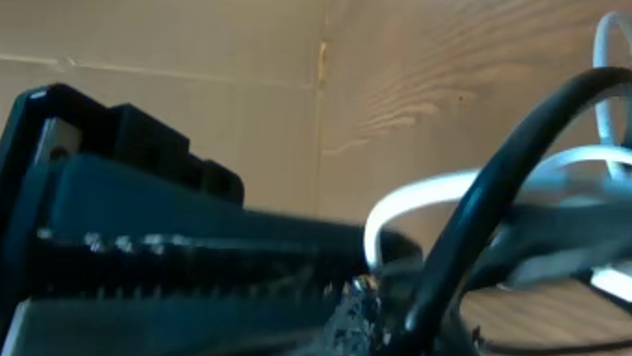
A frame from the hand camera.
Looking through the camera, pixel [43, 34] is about 98.0 cm away.
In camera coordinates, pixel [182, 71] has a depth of 101.9 cm.
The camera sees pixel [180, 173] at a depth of 18.8 cm.
